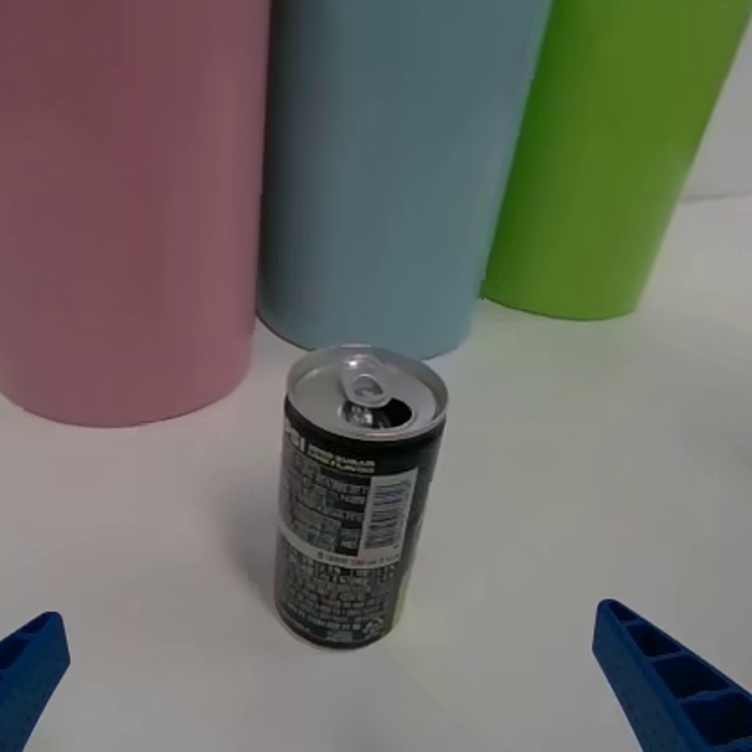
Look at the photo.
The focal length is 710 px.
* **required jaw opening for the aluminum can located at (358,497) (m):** 0.05
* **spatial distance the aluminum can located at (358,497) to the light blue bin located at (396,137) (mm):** 220
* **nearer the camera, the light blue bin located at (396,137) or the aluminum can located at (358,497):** aluminum can
